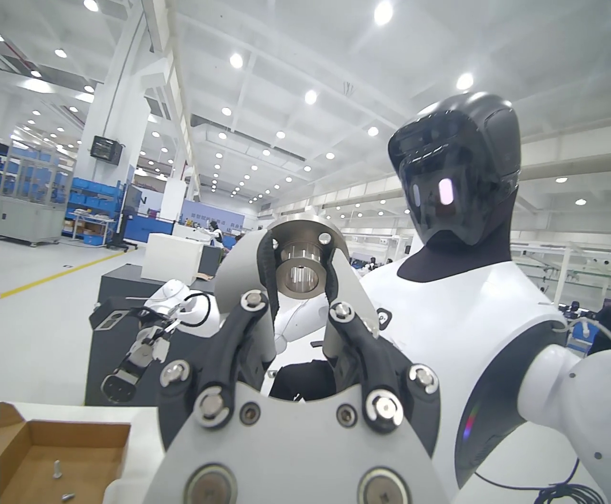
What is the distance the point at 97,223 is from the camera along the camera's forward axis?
17.753 ft

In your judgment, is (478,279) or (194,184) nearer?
(478,279)

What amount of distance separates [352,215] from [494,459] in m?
7.381

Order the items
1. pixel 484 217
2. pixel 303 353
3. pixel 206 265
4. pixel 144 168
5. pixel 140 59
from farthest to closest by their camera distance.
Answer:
pixel 144 168
pixel 140 59
pixel 206 265
pixel 303 353
pixel 484 217

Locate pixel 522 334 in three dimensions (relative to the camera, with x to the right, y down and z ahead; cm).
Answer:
(25.2, 8.8, 23.8)

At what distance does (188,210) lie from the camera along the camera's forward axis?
708.3 cm

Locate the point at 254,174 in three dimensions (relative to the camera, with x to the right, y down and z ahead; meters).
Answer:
(-1.521, -2.809, 7.886)

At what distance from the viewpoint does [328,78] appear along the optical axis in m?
4.429

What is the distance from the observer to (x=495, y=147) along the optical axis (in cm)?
28.2

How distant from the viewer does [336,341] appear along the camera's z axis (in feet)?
0.286

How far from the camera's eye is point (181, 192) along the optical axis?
7.001 m

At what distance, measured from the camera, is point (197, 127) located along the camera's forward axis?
709.7cm

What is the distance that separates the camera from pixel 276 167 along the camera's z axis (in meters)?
7.893

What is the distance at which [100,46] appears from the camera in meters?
4.608

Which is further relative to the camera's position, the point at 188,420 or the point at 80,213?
the point at 80,213

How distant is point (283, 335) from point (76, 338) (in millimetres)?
2424

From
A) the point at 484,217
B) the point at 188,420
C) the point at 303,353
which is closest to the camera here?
the point at 188,420

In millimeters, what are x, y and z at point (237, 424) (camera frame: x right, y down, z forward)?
(-16, 43, 56)

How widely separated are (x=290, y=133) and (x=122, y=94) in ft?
13.750

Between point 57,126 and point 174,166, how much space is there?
3031 mm

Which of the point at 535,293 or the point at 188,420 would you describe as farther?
the point at 535,293

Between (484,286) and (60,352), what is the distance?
8.907ft

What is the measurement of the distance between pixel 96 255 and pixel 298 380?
562.8cm
